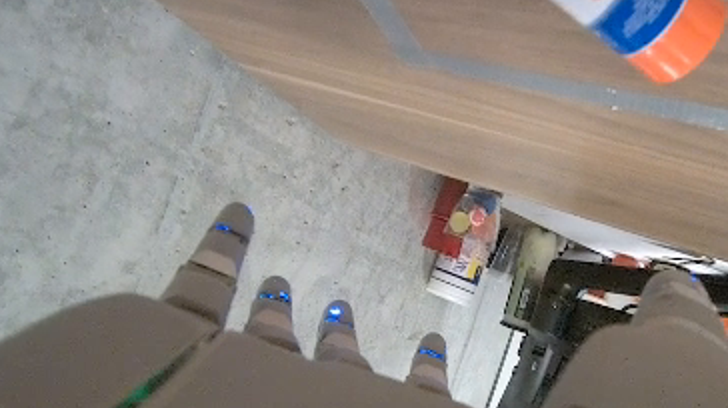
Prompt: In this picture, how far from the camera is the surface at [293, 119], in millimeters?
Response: 550 mm

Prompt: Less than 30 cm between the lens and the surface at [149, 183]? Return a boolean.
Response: false

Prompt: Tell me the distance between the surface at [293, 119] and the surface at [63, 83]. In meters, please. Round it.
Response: 0.22 m

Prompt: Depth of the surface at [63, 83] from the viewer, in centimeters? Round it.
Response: 37 cm

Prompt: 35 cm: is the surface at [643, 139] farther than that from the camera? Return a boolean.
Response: false

